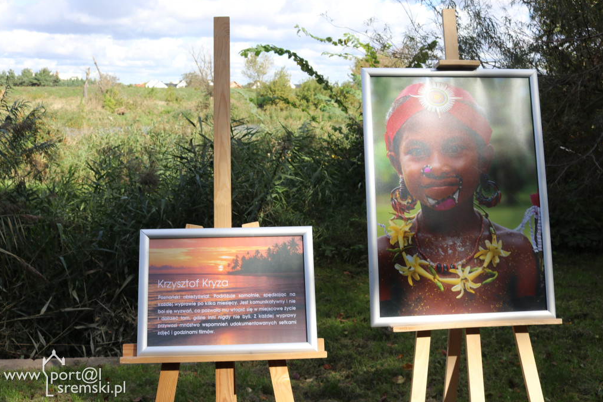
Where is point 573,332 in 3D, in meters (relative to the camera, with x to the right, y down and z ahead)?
(2.07, 1.01, 3.85)

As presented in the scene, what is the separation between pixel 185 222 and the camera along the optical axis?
432cm

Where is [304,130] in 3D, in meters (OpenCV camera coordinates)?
(0.05, -0.97, 7.01)

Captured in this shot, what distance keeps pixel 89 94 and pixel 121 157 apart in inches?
404

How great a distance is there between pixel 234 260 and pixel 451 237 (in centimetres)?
101

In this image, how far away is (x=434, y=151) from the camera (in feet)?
7.73

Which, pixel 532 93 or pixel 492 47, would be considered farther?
pixel 492 47

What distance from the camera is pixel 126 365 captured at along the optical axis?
11.2 ft

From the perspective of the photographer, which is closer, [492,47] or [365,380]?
[365,380]

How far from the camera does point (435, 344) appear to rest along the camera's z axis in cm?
384

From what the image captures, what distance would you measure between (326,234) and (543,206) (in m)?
3.32

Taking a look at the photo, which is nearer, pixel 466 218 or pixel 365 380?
pixel 466 218

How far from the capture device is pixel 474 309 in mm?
2332

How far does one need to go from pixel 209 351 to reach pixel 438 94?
1.57m

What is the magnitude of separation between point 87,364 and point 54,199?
6.01ft

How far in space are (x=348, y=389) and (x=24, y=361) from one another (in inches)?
83.7

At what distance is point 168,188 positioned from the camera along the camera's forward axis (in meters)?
4.60

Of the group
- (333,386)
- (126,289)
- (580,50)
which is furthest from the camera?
(580,50)

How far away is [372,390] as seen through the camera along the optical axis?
3.20 meters

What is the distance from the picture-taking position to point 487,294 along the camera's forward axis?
2342 millimetres

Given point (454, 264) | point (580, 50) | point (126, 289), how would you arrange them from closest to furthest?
point (454, 264)
point (126, 289)
point (580, 50)

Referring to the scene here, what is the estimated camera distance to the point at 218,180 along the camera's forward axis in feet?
7.75

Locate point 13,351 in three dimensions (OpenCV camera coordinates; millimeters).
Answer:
(-2027, 1063, 3553)
